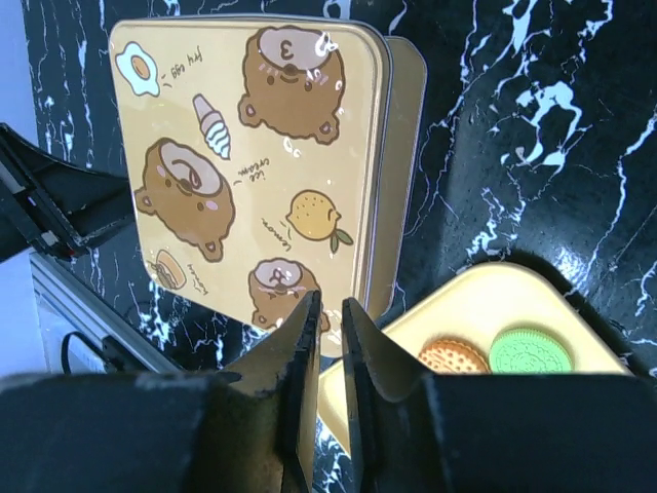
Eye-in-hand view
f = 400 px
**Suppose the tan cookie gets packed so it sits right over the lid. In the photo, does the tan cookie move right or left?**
left

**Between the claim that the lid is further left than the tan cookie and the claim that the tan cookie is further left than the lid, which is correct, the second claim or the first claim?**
the first claim

